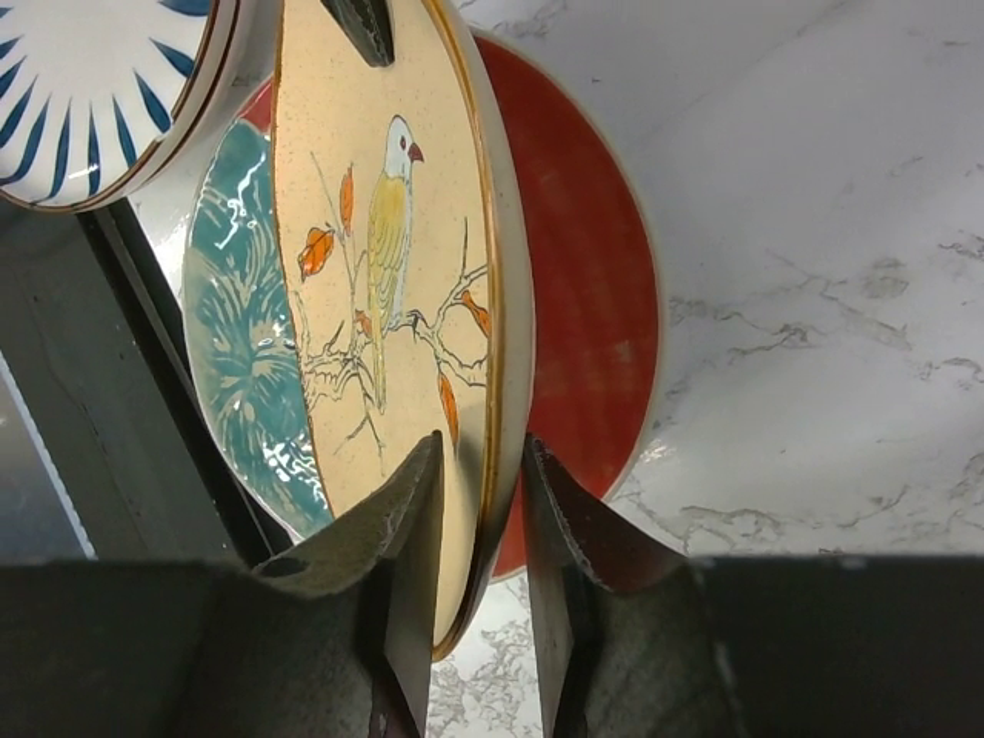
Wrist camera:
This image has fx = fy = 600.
Operator question: is the tan bird plate at (402, 231) on the right of the gripper? True or false? False
how much further forward from the jaw tips to the tan bird plate at (402, 231)
[cm] Just the number. 5.0
What's the approach-axis offset to the teal plate at (234, 292) from the fingertips? [cm] Just the number. 12.4
Test item: indicate whether the teal plate at (234, 292) is located left or right of the gripper. left
